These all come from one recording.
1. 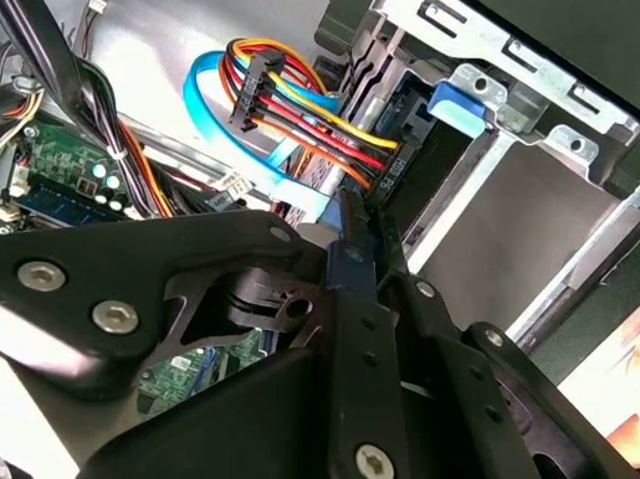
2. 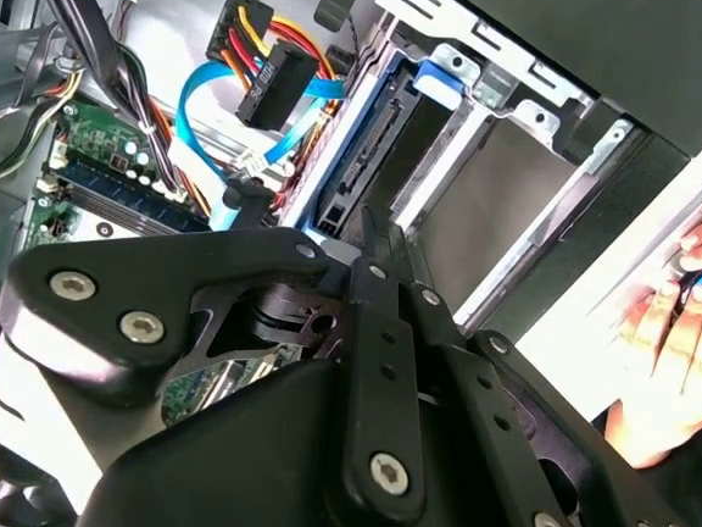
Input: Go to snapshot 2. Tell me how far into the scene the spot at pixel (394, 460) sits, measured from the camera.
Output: about 2.6 inches
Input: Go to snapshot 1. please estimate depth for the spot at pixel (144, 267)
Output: about 3.2 inches
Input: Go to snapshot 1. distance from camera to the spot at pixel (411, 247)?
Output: about 6.7 inches
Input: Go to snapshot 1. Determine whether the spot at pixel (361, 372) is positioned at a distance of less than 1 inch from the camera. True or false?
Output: false
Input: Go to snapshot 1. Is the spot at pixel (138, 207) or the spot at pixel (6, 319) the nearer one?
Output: the spot at pixel (6, 319)
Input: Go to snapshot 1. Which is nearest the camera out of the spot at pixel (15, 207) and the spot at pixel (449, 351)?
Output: the spot at pixel (449, 351)
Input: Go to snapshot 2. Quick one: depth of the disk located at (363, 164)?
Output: about 7.3 inches
